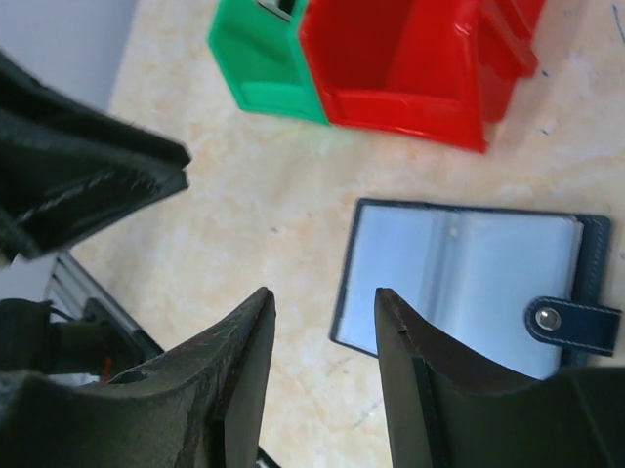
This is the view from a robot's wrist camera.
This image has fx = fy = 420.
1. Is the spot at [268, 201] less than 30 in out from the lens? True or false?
true
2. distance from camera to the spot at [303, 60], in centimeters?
It's about 27 cm away.
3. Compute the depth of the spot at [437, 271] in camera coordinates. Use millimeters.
Maybe 245 mm.
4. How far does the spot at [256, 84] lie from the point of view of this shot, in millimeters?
It's about 338 mm away.
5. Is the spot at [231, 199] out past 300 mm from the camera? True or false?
true
